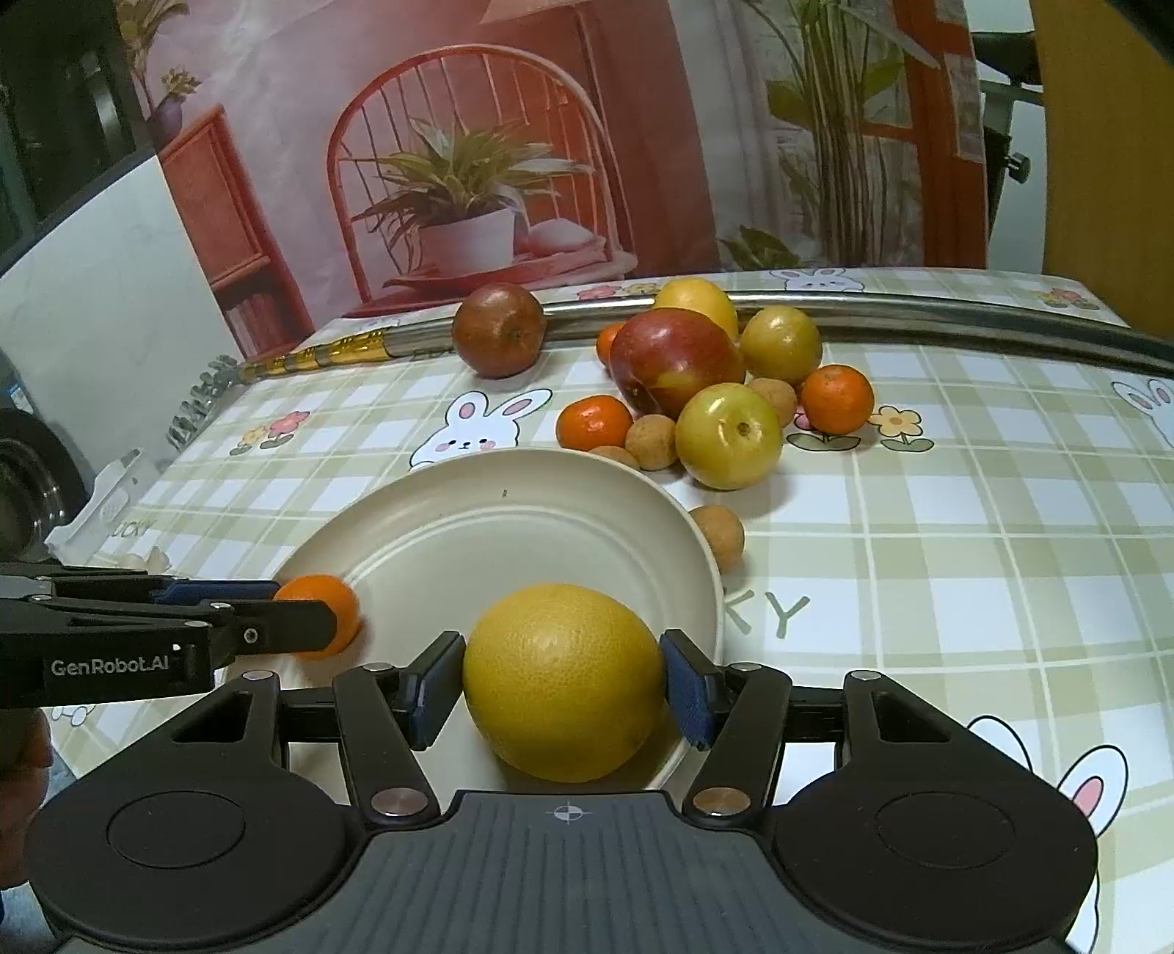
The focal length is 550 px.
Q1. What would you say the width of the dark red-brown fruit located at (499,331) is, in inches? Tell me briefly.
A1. About 2.6 inches, judging by the image.

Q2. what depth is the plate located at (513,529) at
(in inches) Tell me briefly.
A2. It's 9.9 inches away.

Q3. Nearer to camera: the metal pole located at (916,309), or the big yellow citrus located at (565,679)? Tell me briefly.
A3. The big yellow citrus is closest.

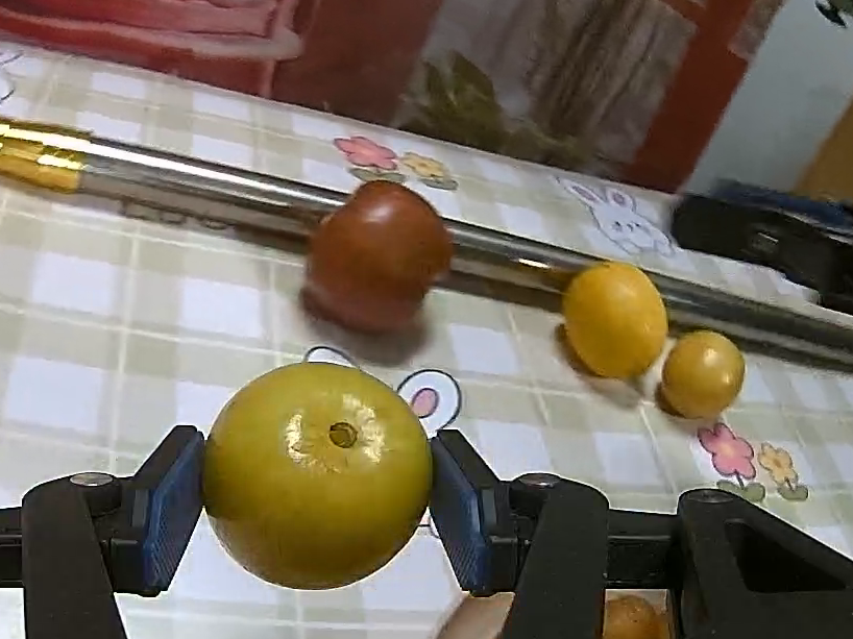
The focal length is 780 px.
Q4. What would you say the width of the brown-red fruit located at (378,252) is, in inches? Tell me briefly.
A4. About 2.1 inches, judging by the image.

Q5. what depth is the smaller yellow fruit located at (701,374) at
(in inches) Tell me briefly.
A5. It's 14.0 inches away.

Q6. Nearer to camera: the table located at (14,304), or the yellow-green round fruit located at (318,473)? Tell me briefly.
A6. The yellow-green round fruit is closest.

